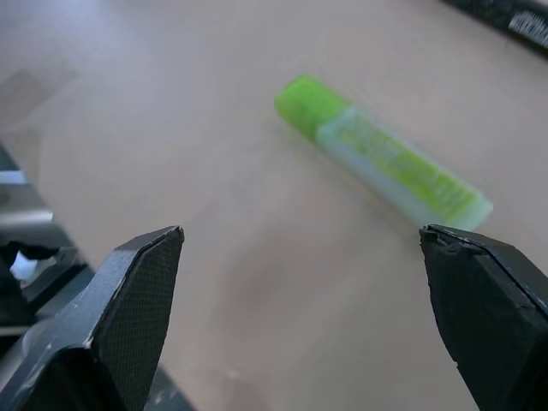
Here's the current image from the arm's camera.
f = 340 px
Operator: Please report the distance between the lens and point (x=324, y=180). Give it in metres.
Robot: roughly 0.164 metres
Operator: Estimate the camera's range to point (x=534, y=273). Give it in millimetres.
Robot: roughly 65 millimetres
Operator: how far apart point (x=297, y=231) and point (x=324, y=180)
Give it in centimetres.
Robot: roughly 3.0 centimetres
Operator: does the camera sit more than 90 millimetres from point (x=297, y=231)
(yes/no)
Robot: yes
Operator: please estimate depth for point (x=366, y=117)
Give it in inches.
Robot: roughly 6.6 inches
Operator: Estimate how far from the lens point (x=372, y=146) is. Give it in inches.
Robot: roughly 6.4 inches
